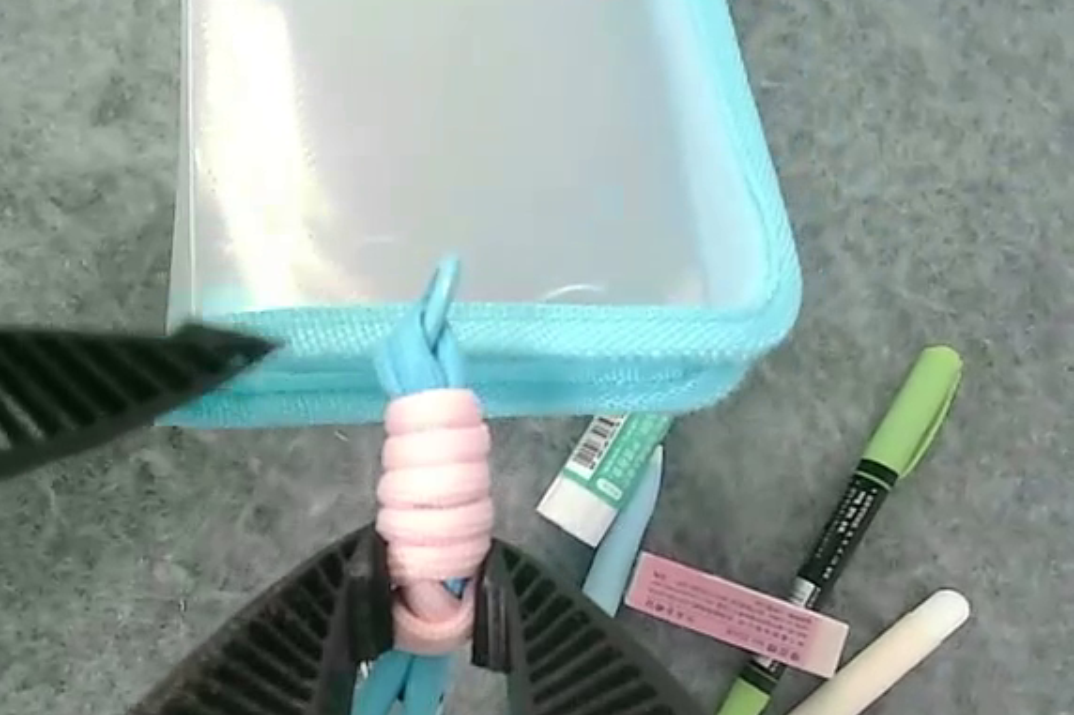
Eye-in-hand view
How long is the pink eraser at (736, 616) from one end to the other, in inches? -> 2.3 inches
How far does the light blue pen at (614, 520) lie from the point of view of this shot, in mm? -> 238 millimetres
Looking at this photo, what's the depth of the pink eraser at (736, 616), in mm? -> 234 millimetres
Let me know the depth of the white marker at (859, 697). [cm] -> 24.9 centimetres
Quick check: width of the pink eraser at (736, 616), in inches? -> 0.6 inches
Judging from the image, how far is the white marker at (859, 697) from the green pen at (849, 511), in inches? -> 2.1 inches
